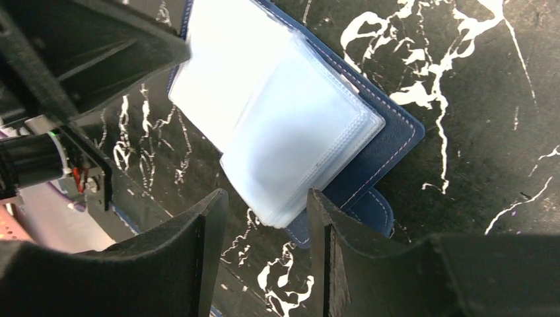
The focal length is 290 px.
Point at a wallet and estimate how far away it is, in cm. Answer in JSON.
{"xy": [306, 129], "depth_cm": 14.9}
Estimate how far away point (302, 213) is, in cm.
18.3
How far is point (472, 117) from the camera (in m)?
0.118
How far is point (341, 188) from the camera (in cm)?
16.0
